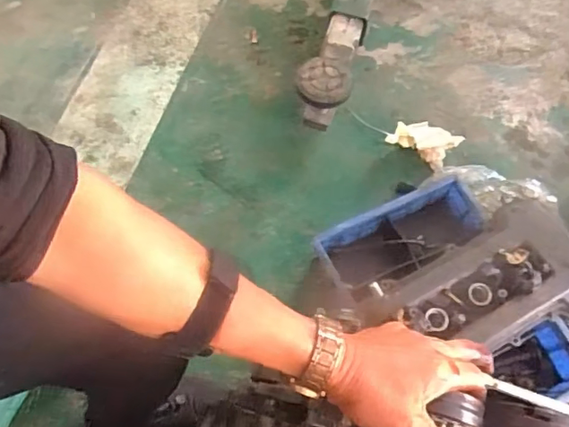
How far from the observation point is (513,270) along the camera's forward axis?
2.816 ft

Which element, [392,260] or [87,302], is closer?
[87,302]

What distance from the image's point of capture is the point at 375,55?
1.30m

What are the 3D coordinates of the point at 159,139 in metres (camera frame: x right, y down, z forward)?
(-0.273, -0.162, 1.160)

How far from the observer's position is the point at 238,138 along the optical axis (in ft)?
3.92

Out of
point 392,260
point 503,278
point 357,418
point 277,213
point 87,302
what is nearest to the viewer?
point 87,302

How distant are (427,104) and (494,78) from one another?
0.633 feet

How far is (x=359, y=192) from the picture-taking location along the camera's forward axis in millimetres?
1127

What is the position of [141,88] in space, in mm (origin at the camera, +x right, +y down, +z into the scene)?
(-334, -291, 1232)

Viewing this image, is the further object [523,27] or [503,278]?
[523,27]

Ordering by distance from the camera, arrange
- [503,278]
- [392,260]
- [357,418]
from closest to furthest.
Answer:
[357,418], [503,278], [392,260]

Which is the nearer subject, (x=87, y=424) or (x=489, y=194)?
(x=87, y=424)

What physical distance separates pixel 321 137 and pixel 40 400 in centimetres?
76.2

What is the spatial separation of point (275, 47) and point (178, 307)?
3.581ft

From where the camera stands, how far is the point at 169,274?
1.046 ft

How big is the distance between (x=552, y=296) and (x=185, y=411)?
62.8 centimetres

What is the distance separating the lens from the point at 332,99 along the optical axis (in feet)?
3.42

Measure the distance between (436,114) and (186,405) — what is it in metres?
0.83

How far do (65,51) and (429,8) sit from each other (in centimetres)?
91.8

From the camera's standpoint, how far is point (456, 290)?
86.1cm

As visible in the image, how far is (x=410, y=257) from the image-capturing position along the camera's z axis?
38.74 inches

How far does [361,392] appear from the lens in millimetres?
364

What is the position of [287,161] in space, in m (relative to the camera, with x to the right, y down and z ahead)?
(0.006, -0.117, 1.177)
